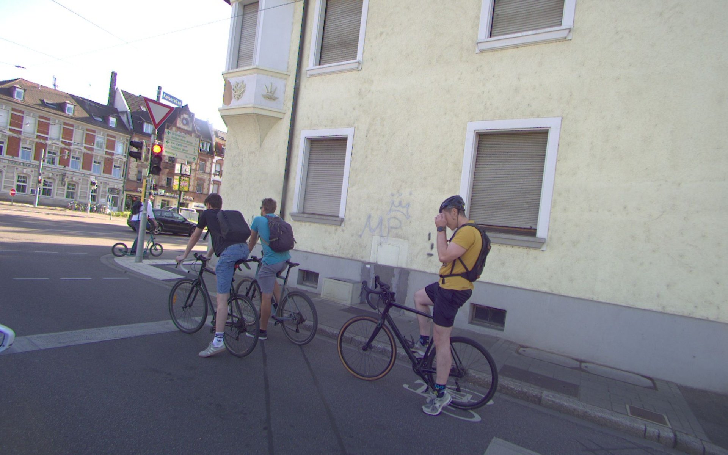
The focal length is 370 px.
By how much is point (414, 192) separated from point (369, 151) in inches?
54.3

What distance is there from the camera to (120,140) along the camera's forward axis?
176 ft

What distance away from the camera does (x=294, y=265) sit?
5023mm

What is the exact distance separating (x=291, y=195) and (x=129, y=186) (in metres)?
57.0

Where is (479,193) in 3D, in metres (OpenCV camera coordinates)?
(2.07, -0.78, 6.80)

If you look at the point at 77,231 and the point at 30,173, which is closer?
the point at 77,231

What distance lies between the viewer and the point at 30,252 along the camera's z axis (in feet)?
31.6

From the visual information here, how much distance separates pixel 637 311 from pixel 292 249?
16.4 feet

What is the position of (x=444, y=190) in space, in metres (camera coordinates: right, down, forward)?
(1.48, -0.84, 6.99)

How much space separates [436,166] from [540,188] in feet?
6.16

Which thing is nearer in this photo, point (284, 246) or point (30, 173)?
point (284, 246)

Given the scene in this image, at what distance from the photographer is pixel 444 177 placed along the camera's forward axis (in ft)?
23.0

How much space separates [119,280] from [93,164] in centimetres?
5487

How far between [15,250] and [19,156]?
48399mm

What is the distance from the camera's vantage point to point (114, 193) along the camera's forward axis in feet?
176

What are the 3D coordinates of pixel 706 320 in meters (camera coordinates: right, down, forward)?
(4.56, 1.06, 5.01)

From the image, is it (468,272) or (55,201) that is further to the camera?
(55,201)

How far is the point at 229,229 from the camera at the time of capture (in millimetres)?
4170

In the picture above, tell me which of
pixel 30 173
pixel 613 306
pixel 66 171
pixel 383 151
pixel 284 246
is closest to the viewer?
pixel 284 246

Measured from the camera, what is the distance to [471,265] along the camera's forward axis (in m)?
3.47

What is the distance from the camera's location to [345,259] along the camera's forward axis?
805cm

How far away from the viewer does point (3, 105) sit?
4283 centimetres

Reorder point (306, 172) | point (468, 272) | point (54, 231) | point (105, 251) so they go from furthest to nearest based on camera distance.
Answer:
point (54, 231) → point (105, 251) → point (306, 172) → point (468, 272)
